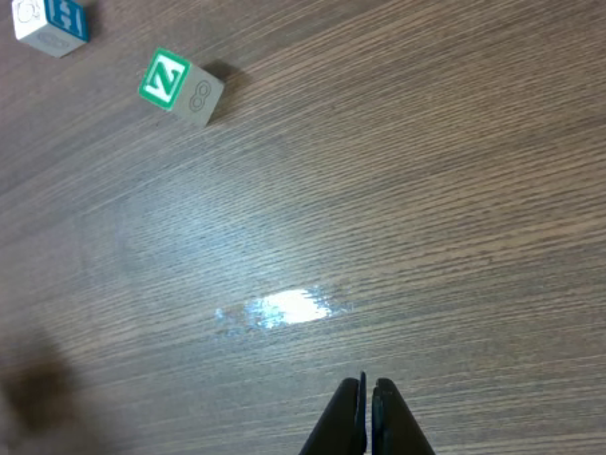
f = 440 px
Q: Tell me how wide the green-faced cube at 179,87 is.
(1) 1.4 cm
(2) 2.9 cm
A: 2
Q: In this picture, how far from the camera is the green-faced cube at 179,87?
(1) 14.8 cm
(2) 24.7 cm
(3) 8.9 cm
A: 2
